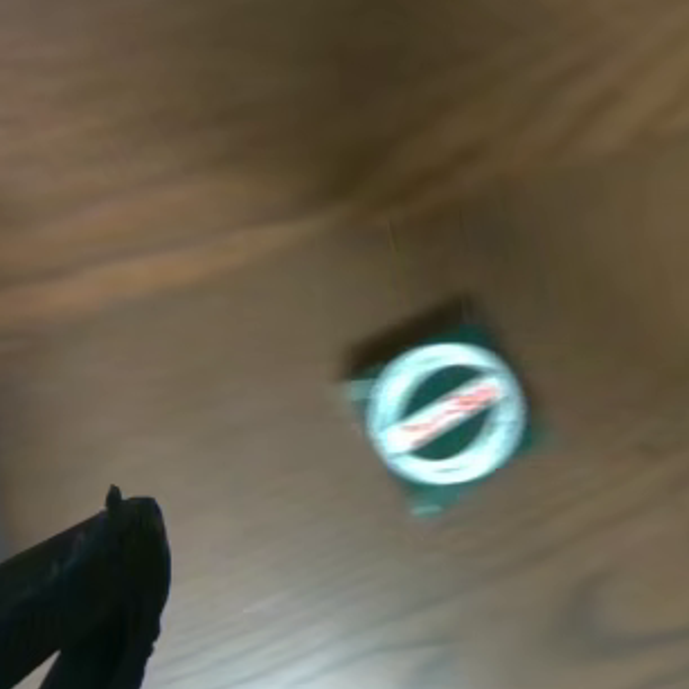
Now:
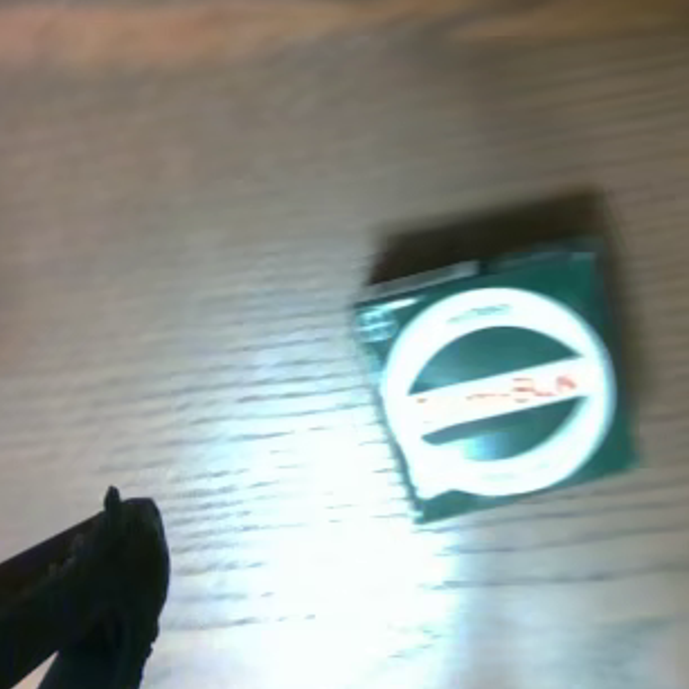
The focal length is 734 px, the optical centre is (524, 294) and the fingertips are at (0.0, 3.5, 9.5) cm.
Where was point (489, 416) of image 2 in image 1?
[446, 427]
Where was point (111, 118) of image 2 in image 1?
[155, 322]
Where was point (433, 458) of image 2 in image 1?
[416, 465]
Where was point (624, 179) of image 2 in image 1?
[482, 282]
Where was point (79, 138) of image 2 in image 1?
[139, 338]
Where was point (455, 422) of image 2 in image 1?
[426, 436]
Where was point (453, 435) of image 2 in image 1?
[427, 445]
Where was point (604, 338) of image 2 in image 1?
[502, 360]
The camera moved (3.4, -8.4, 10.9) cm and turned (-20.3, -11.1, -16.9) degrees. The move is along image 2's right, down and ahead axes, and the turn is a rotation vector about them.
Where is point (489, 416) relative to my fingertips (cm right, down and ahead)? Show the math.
Match in image 1: (446, 427)
Lens distortion: small
With the camera's turn undone = (446, 427) rotated by (20.3, 11.1, 16.9) degrees = (591, 160)
Parallax in y = 160 - 416 = -256 px
Pixels from centre = 160 - 294 = -134 px
Depth = (focal length * move down - pixels from centre * move ahead) / parallax = (734 * (-8.4) - (-134) * 10.9) / (-256) = (-6165.6 - (-1460.6)) / (-256) = -4705 / (-256) = 18.4 cm
Right of the camera = (x - centre x) * depth / focal length = (489 - 524) * 18.4 / 734 = -0.9 cm
Down from the camera = (y - centre y) * depth / focal length = (416 - 294) * 18.4 / 734 = 3.1 cm
From the fingertips = (right, down, depth) - fingertips = (-0.9, 3.1, 18.4) - (0.0, 3.5, 9.5) = (-0.9, -0.4, 8.9) cm
Would closing now pinch that exact spot? no
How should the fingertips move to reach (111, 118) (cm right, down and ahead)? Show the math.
Match in image 1: (155, 322)
Lens distortion: small
With the camera's turn undone = (155, 322) rotated by (20.3, 11.1, 16.9) degrees = (345, -26)
Parallax in x = 345 - 111 = 234 px
Pixels from centre = 345 - 524 = -179 px
Depth = (focal length * move right - pixels from centre * move ahead) / parallax = (734 * 3.4 - (-179) * 10.9) / 234 = (2495.6 - (-1951.1)) / 234 = 4446.7 / 234 = 19.0 cm
Right of the camera = (x - centre x) * depth / focal length = (111 - 524) * 19.0 / 734 = -10.7 cm
Down from the camera = (y - centre y) * depth / focal length = (118 - 294) * 19.0 / 734 = -4.6 cm
From the fingertips = (right, down, depth) - fingertips = (-10.7, -4.6, 19.0) - (0.0, 3.5, 9.5) = (-10.7, -8.1, 9.5) cm
Would closing now pinch that exact spot? no
